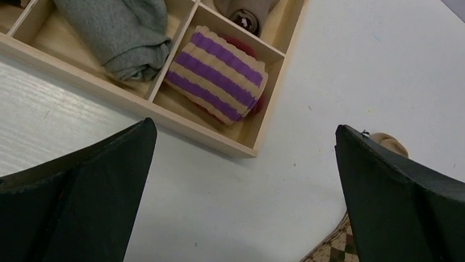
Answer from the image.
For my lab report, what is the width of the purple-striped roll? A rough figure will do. Approx. 83 mm.
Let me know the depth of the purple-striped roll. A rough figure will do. Approx. 286 mm.
